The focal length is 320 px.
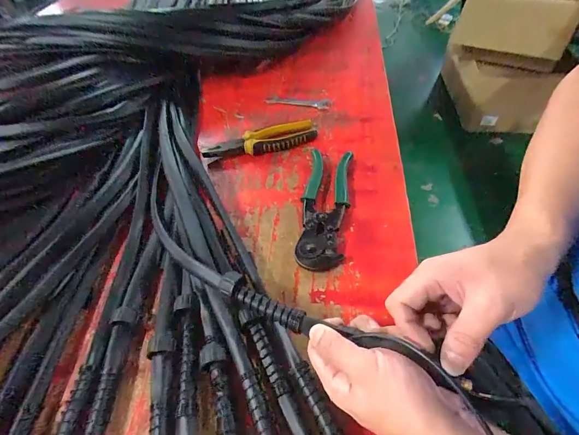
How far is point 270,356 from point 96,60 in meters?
0.677

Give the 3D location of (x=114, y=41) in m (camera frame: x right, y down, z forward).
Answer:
(-0.352, -0.354, 0.636)

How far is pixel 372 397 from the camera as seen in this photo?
23.5 cm

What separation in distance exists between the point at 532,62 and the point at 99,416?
2031mm

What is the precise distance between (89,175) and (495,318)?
58.1 cm

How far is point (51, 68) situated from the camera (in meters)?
0.669

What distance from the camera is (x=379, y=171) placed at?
500 mm

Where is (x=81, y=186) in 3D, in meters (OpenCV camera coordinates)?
(-0.341, -0.051, 0.516)

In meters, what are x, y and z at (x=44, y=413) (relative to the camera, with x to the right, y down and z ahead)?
(-0.246, 0.196, 0.317)

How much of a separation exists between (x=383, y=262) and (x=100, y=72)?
66.5 centimetres

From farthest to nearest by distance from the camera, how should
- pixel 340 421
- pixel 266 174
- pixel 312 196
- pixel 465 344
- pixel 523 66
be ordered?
pixel 523 66
pixel 266 174
pixel 312 196
pixel 340 421
pixel 465 344

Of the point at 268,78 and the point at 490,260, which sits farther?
the point at 268,78

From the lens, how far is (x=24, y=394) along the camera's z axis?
32.3 cm

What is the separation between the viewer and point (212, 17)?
2.150 ft

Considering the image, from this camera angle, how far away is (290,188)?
49.2 centimetres

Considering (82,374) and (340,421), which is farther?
(82,374)

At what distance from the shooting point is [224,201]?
1.572ft

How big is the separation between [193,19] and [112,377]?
64.0 cm

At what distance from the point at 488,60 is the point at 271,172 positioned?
175.0 cm

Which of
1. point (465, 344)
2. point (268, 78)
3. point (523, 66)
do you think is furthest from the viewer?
point (523, 66)

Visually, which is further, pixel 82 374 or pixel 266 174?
pixel 266 174

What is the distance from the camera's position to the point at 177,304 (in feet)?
1.141

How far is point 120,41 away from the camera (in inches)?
25.01
